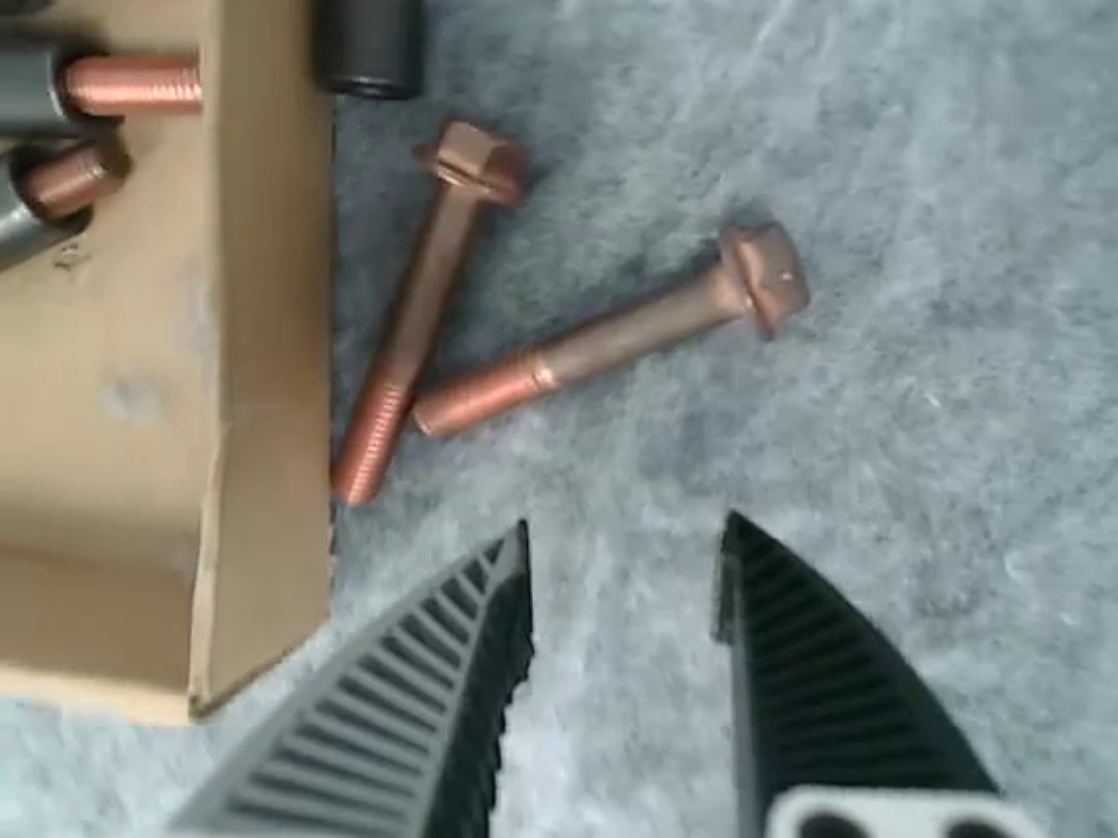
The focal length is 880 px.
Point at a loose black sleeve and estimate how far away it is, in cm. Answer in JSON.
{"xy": [369, 22], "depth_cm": 15.9}
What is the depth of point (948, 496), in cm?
16.3
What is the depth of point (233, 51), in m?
0.141
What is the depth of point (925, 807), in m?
0.074
